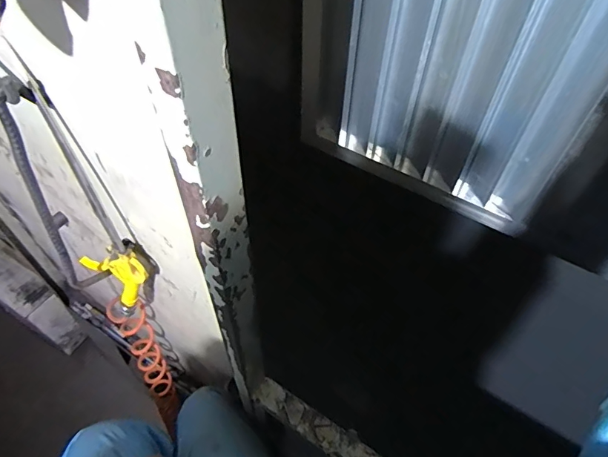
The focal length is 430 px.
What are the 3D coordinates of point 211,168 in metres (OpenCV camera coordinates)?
(-0.059, -0.038, 0.274)

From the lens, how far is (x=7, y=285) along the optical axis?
1.364 metres

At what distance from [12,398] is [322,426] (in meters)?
1.450

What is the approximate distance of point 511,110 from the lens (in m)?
0.836

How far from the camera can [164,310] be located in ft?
2.689

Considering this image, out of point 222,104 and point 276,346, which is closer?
point 222,104

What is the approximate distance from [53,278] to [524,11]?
1196 mm

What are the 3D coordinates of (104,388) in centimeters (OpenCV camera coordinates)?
(-72.2, 57.9, 155.6)

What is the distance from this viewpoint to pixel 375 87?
3.204 feet

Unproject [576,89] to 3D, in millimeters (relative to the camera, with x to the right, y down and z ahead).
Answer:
(477, -243, 751)

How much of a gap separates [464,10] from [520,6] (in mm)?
94

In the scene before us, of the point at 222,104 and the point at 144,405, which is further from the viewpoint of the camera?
the point at 144,405

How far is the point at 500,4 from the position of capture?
71.9 cm

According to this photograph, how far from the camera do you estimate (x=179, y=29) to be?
0.647 ft

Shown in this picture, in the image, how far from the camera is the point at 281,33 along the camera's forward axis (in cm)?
153.1

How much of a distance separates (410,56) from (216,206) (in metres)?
0.736

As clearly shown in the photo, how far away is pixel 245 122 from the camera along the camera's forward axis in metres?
1.760

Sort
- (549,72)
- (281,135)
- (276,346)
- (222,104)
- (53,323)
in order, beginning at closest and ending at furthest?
(222,104)
(549,72)
(53,323)
(281,135)
(276,346)

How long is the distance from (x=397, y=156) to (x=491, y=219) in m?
0.268

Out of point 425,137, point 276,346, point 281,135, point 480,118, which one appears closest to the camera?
point 480,118

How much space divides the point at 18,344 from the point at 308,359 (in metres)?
1.149

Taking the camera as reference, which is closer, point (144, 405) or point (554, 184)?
point (554, 184)

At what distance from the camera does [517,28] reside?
721 mm
